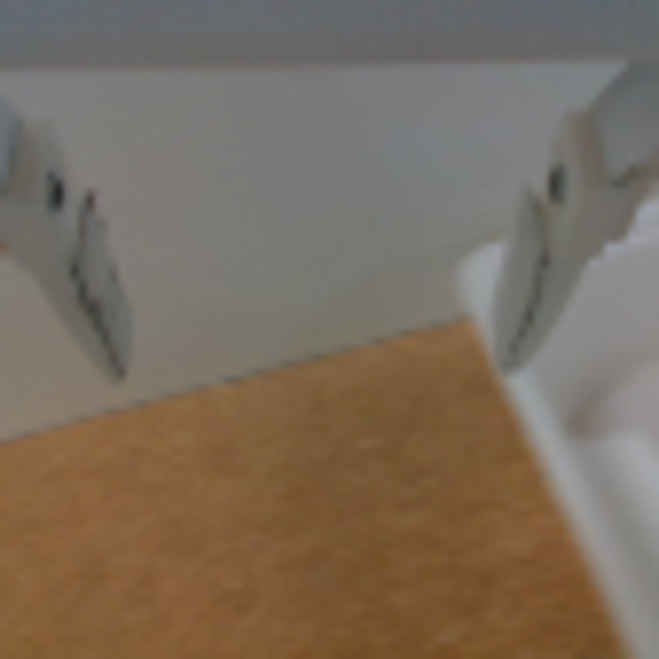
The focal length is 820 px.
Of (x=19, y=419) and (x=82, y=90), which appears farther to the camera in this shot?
(x=19, y=419)

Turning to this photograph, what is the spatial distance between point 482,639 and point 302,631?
0.283 feet

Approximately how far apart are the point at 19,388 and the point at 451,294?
26.5 cm

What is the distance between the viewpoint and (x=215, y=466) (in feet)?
1.580

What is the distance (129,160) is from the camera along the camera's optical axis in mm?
414

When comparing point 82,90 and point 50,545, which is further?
point 50,545

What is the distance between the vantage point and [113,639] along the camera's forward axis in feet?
1.382

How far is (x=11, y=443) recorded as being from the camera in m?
0.514

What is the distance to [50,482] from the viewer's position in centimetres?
49.6

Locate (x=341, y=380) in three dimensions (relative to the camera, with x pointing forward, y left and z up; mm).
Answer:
(508, -2, -31)

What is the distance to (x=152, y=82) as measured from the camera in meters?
0.390

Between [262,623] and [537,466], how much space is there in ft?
0.537

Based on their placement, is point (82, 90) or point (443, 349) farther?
point (443, 349)

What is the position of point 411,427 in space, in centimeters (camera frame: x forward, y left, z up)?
(47.4, -4.3, -5.6)

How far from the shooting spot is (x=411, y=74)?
0.413m

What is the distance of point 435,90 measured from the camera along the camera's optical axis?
421 millimetres

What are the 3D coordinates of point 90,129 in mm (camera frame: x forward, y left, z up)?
(400, 119, 97)

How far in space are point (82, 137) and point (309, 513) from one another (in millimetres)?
226

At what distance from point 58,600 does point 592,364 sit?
1.022ft

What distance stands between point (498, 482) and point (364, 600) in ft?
0.309

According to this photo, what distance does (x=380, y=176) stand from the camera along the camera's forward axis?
1.467 feet
